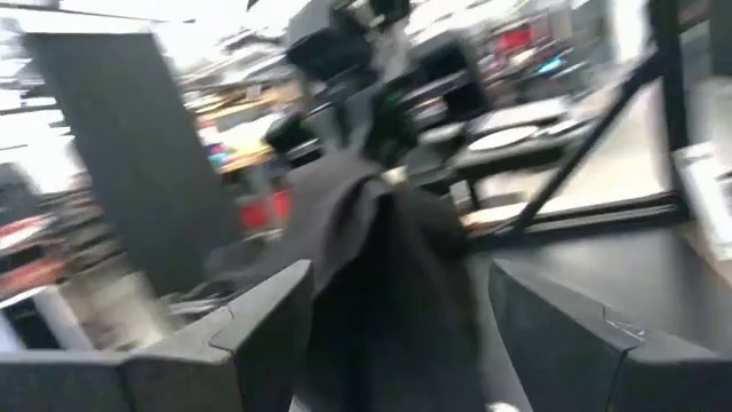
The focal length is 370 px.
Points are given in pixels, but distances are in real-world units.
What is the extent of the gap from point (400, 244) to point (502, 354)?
0.289 m

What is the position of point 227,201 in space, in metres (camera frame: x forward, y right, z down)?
(1.894, -0.728, -0.038)

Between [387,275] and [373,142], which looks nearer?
[387,275]

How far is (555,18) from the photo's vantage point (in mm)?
3632

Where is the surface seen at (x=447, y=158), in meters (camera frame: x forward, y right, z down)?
(1.042, 0.220, -0.143)

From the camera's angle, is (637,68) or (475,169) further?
(475,169)

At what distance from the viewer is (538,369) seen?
8.2 centimetres

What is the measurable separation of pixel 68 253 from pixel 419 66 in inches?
144.90

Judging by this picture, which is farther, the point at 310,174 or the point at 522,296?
the point at 310,174

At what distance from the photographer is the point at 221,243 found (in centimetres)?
185.3

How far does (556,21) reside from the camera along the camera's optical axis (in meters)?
3.638

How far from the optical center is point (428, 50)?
245 millimetres

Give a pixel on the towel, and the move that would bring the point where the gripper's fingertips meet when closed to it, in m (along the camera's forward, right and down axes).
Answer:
(389, 263), offset (0.056, -0.001, 0.005)

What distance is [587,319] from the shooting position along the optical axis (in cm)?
6.8

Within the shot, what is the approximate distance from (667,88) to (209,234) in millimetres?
1799

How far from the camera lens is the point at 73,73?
1.449 metres

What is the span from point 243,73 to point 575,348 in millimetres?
4833

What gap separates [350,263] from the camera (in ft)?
0.519
